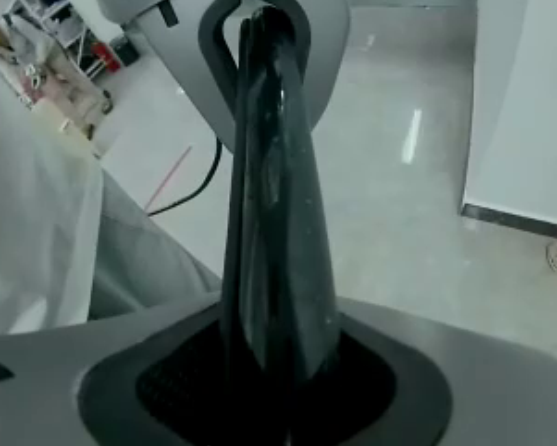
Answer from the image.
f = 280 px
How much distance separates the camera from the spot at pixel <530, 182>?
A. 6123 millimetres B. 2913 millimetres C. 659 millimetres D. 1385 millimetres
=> C.
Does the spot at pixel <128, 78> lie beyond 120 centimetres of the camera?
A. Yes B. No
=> A.
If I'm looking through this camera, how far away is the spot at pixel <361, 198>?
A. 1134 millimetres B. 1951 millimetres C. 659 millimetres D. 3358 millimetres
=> A.
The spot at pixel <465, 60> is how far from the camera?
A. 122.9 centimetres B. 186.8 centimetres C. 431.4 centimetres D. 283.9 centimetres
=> A.
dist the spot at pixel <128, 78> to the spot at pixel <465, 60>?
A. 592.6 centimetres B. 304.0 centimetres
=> B.
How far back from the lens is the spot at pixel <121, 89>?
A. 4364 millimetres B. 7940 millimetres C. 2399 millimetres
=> C.
